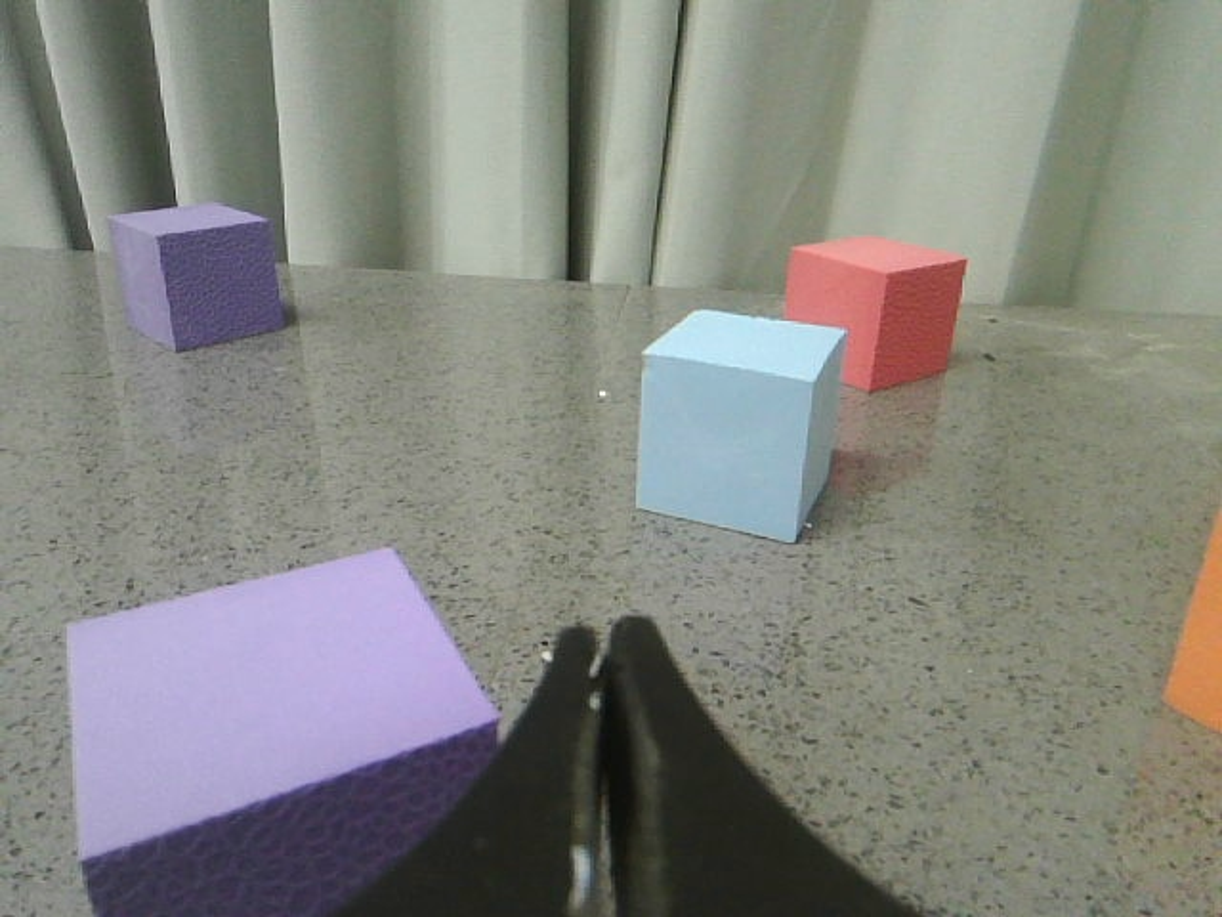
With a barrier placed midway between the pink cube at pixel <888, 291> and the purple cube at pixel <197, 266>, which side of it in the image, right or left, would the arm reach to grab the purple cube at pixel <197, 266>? Left.
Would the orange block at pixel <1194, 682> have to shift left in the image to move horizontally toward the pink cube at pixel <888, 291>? Yes.
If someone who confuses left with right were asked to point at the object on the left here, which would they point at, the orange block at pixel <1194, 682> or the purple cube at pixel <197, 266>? The orange block.
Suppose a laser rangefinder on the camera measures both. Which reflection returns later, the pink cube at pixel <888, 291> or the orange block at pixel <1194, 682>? The pink cube.
